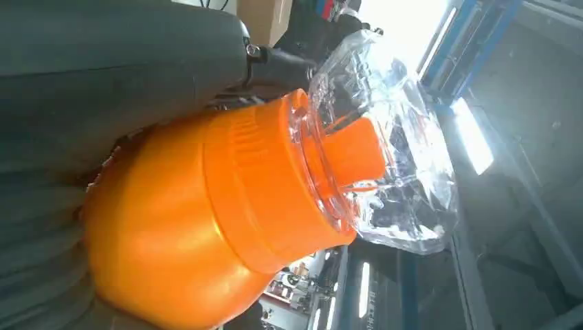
**What distance is point (261, 33) from the camera at? A rough figure will do. Reply in plain English.**
The photo places point (261, 33) at a depth of 100 centimetres.

